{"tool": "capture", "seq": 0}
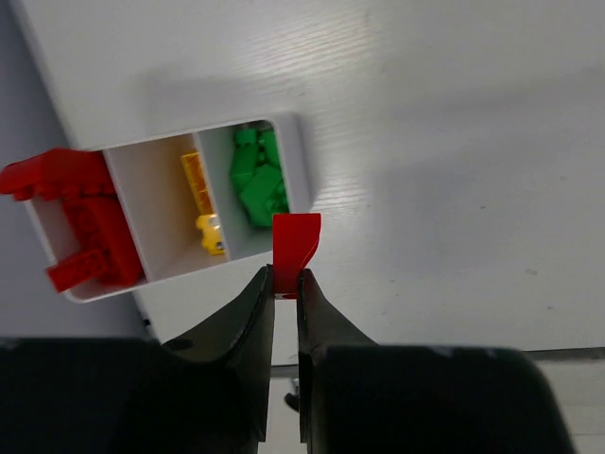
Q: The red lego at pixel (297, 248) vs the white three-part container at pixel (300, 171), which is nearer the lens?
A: The red lego.
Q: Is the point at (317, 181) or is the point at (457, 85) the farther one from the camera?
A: The point at (317, 181).
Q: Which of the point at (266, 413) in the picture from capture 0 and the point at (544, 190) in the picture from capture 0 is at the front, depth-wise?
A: The point at (266, 413) in the picture from capture 0.
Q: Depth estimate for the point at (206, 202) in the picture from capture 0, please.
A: About 30.3 cm.
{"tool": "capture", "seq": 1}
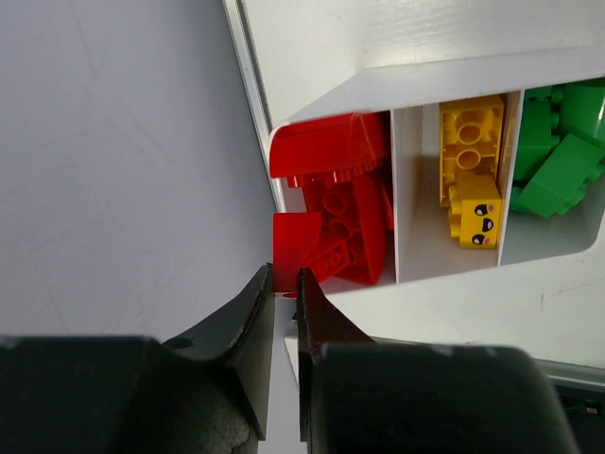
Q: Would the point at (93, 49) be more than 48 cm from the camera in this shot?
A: No.
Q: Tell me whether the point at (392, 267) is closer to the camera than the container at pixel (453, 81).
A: No.
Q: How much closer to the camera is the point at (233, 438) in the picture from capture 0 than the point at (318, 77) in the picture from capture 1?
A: 19.7 cm.
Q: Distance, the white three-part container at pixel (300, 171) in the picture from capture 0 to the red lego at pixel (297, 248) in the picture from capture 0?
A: About 17.1 cm.
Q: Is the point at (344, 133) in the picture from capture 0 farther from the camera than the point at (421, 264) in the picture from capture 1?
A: Yes.
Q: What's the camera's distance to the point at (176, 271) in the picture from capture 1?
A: About 27.3 cm.
